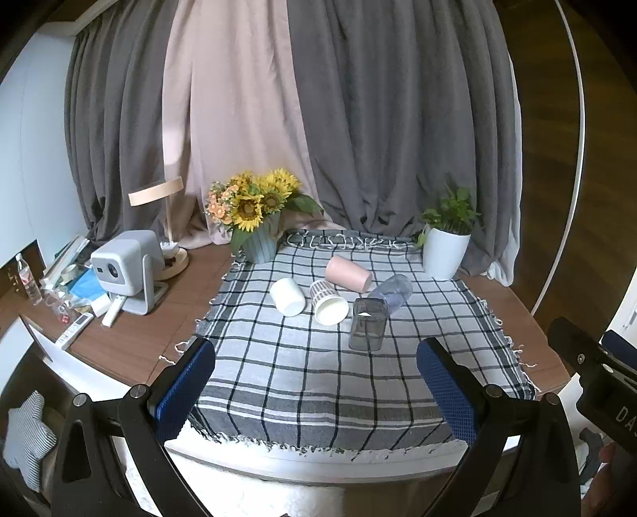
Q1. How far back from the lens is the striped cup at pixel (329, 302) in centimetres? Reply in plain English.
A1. It's about 50.1cm away.

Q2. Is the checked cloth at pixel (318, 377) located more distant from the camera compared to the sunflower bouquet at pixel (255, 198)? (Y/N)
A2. N

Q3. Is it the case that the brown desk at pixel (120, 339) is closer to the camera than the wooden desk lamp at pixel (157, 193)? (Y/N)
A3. Y

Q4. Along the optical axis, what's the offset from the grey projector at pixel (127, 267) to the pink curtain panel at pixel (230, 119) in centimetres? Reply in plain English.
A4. Around 18.3cm deeper.

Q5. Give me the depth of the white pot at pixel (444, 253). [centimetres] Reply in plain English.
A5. Around 62.1cm.

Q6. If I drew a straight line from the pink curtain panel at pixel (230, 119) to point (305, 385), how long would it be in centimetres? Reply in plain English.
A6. Roughly 74.7cm.

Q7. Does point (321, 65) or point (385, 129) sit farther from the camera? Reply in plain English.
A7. Point (385, 129), by depth.

